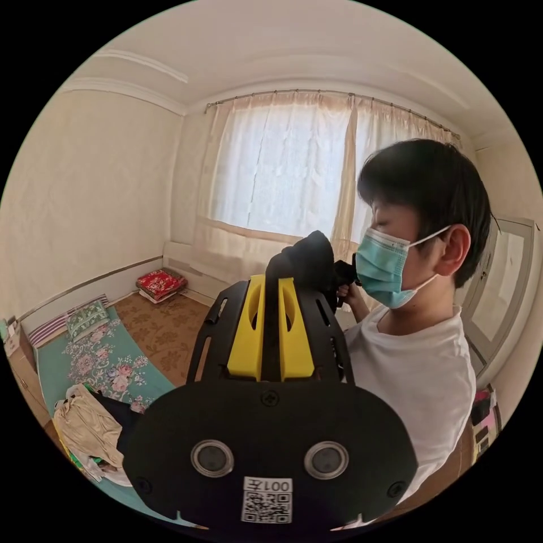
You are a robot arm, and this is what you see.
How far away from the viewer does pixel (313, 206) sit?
Somewhere near 206.1 cm.
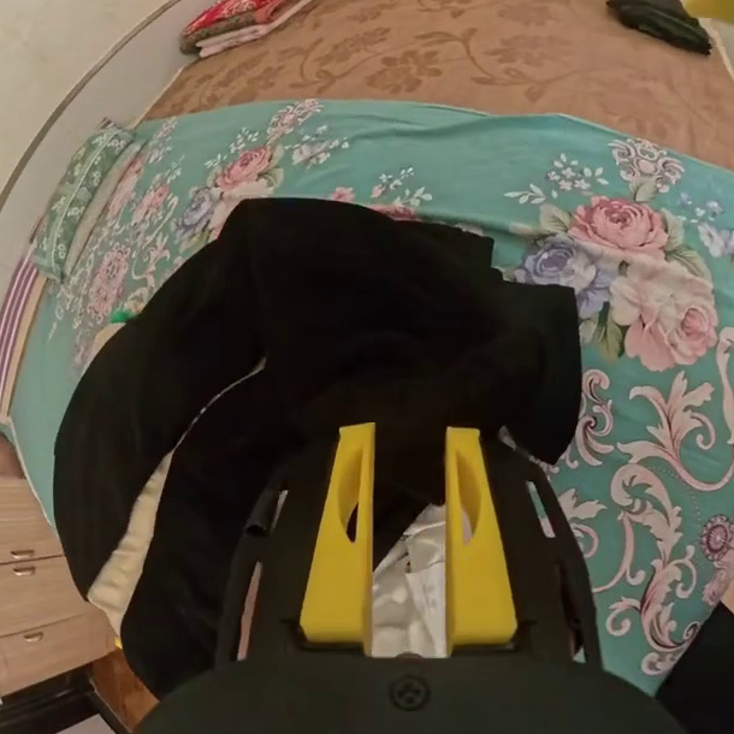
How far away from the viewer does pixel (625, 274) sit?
Somewhere near 45.1 cm.
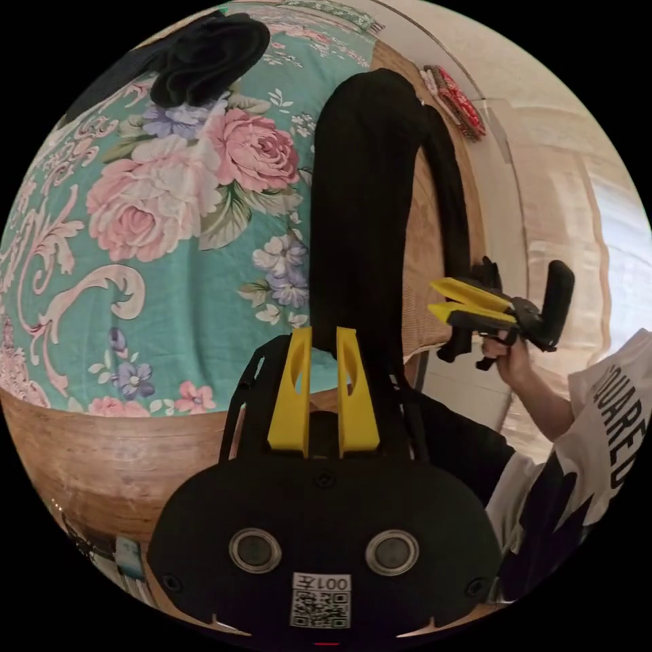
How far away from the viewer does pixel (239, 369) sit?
Somewhere near 20.8 cm.
